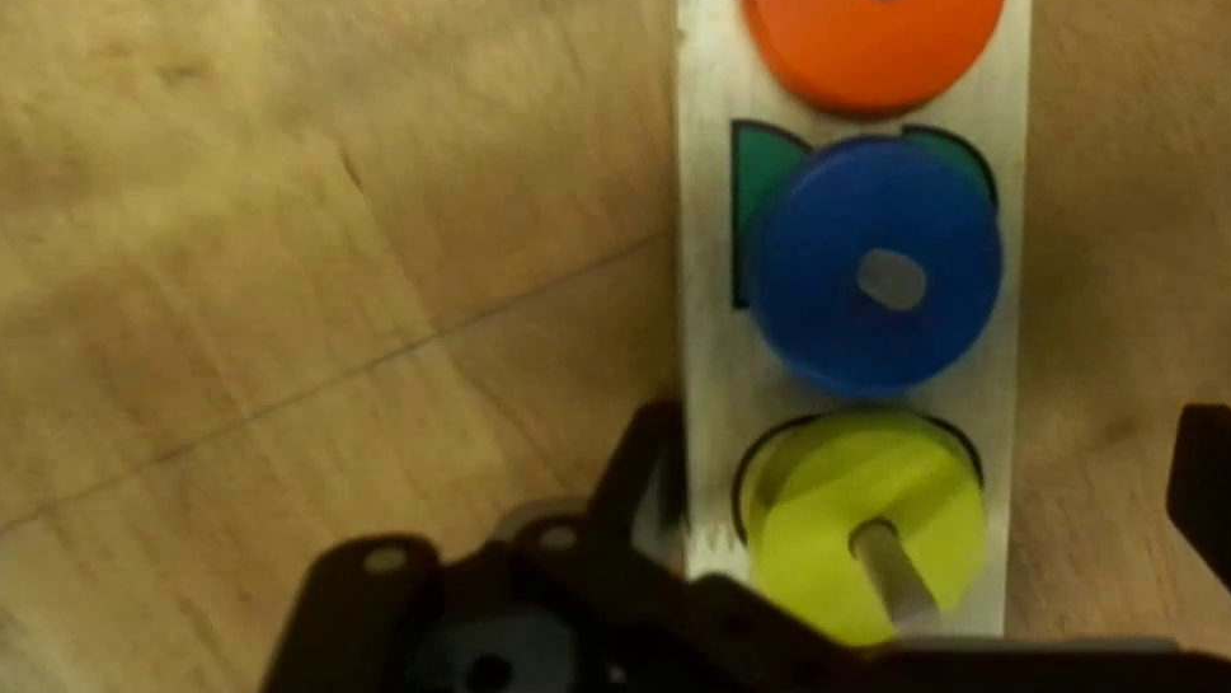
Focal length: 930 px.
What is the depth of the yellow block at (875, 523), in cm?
15.6
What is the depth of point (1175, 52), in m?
0.163
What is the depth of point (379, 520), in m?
0.157
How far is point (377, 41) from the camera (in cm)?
14.2
